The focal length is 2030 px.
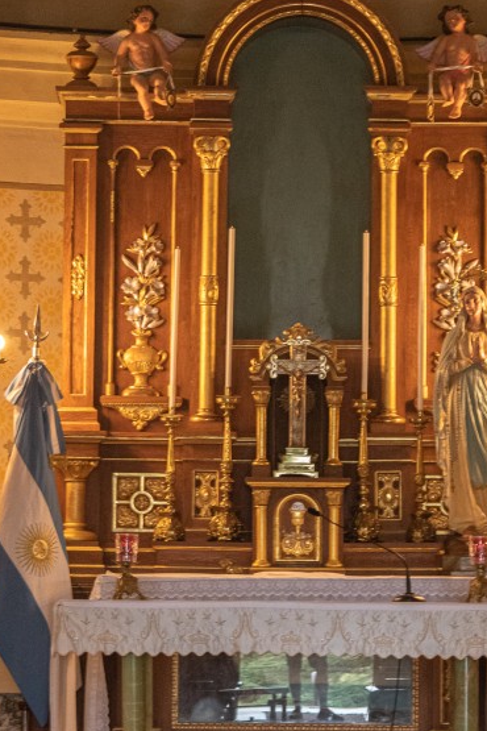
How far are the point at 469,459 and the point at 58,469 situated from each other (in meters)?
2.74

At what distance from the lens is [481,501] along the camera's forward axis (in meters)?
12.4

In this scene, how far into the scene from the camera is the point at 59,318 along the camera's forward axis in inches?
581

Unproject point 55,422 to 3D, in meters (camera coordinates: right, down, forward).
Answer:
(-1.15, 0.35, 12.47)

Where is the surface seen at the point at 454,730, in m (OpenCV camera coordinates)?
(1.14, 1.97, 11.03)

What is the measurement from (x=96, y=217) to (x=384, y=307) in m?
2.03

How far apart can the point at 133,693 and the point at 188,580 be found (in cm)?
99

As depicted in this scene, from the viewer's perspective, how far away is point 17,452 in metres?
12.3

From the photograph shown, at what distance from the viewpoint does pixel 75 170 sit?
13.7 metres

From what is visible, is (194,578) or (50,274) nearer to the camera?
(194,578)

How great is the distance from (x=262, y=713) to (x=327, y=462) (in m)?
1.87

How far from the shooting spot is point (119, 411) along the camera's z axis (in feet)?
44.2

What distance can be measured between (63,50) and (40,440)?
3.66 meters

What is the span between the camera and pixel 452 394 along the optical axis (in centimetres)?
1254

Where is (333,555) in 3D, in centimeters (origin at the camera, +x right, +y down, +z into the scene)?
(56, 118, 1269)

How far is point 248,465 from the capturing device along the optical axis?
43.8ft

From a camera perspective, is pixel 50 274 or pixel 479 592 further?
pixel 50 274

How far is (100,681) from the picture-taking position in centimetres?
1197

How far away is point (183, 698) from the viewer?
11861mm

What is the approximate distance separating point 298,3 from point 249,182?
1246 mm
